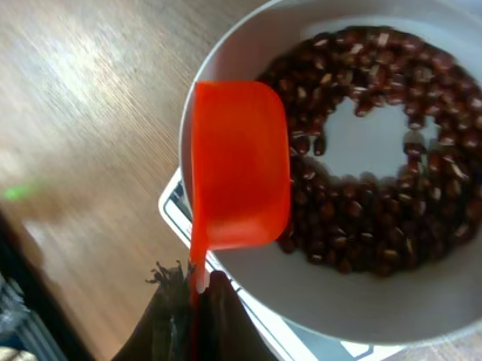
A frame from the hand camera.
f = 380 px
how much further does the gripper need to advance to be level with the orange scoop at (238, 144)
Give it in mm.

31

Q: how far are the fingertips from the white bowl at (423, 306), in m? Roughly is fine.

0.09

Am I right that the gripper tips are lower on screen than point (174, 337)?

no

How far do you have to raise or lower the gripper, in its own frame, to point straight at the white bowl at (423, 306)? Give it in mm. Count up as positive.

-32

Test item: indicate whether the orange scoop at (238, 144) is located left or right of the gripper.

right

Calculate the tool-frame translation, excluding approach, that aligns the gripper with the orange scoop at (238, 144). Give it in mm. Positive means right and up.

[10, 26]

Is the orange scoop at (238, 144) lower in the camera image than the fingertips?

no

